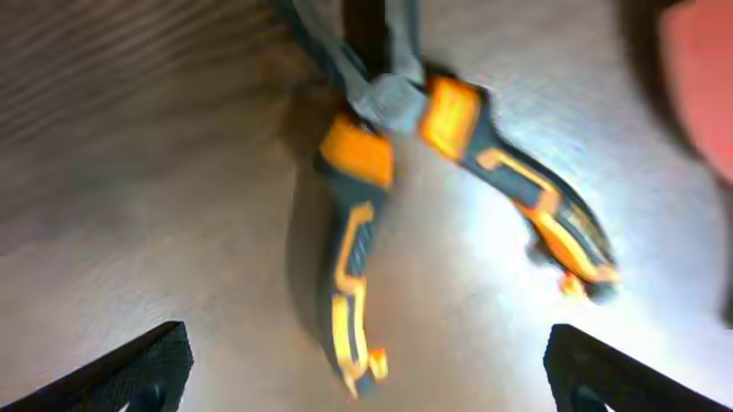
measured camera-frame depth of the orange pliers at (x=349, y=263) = 11 centimeters
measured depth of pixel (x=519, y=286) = 15 centimeters
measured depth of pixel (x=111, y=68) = 10 centimeters
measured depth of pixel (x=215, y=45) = 10 centimeters
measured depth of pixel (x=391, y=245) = 14 centimeters
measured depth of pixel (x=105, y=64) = 10 centimeters
